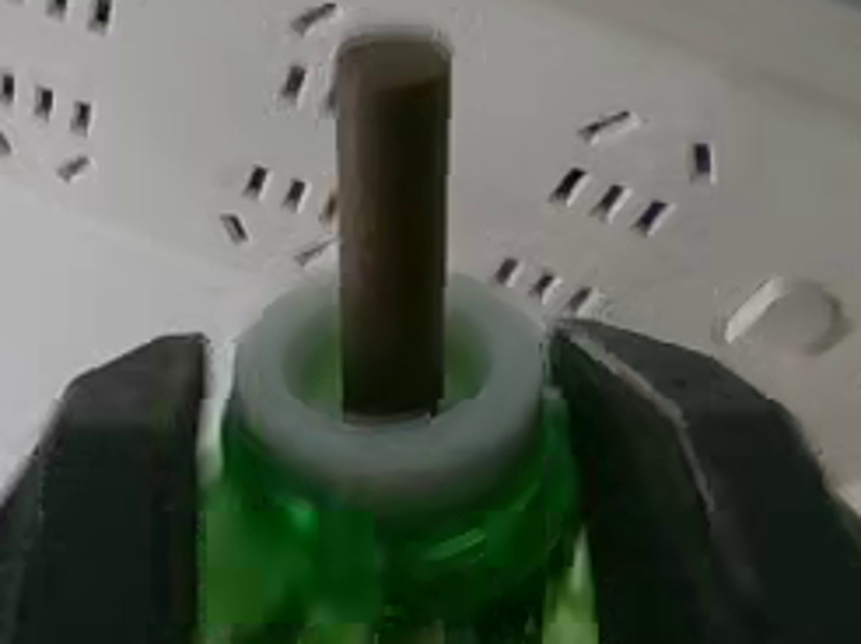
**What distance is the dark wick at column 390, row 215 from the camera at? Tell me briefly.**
The dark wick at column 390, row 215 sits 8.5cm from the camera.

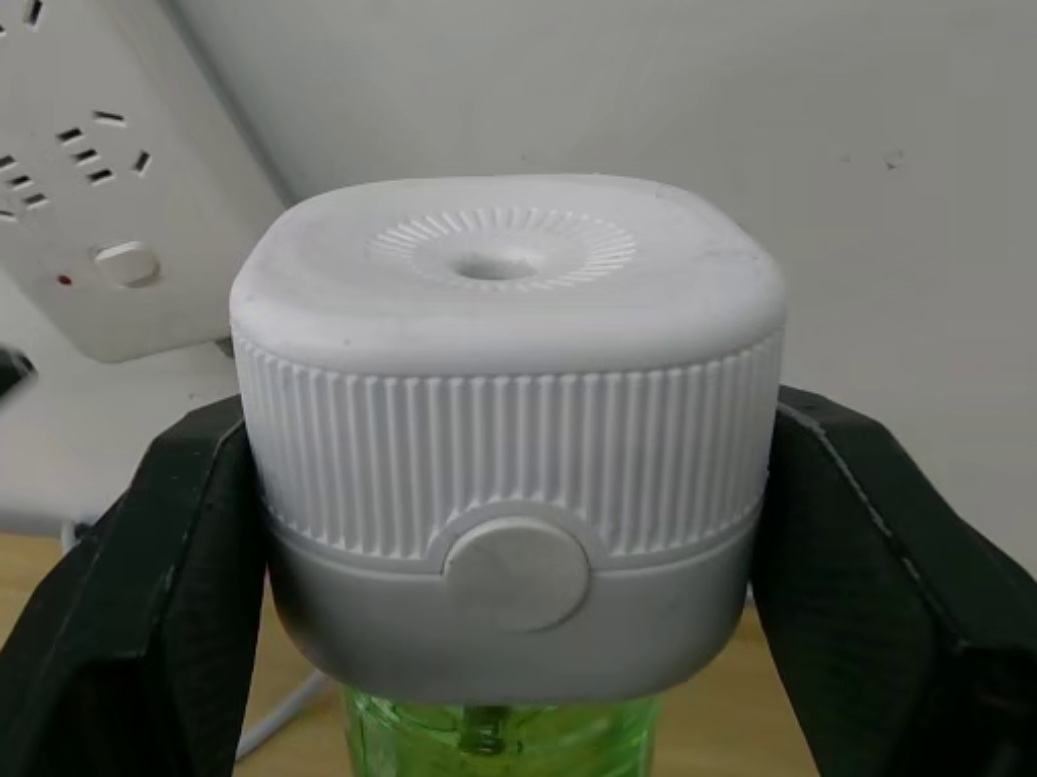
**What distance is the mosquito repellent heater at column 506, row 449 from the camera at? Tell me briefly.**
The mosquito repellent heater at column 506, row 449 sits 6.8cm from the camera.

